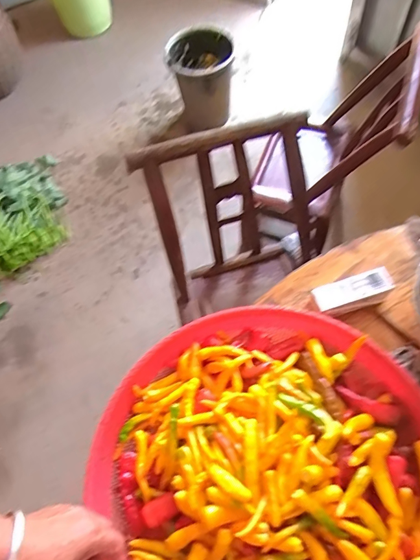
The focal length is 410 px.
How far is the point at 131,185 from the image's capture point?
64.29 inches

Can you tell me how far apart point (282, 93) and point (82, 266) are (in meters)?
1.267

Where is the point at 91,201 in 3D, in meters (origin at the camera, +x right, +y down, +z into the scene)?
(-0.471, -0.311, 1.632)

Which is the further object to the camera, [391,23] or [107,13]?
[107,13]

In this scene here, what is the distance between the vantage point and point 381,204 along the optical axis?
5.710 ft

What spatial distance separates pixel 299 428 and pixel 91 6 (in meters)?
2.321

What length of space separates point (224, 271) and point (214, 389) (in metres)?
0.546

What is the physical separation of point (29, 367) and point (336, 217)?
130.1cm

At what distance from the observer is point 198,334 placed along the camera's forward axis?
63.5cm

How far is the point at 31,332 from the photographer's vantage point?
1373 mm

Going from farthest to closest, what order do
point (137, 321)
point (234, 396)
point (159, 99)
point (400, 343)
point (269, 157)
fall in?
point (159, 99)
point (137, 321)
point (269, 157)
point (400, 343)
point (234, 396)

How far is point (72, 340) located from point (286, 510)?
1046mm

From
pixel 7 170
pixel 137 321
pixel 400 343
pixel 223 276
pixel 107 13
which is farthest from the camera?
pixel 107 13

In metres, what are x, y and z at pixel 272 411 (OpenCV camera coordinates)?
(0.081, 0.170, 0.532)

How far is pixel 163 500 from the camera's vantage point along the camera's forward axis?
21.40 inches

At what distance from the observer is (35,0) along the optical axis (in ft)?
7.621

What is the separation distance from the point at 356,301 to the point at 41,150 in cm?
160.0

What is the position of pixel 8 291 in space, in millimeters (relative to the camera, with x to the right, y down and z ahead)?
(-711, 42, 1446)

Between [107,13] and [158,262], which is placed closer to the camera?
[158,262]

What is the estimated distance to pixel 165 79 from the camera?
193.9cm

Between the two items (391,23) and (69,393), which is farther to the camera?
(391,23)

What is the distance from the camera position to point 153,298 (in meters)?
1.423

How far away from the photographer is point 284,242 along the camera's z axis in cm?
108.7
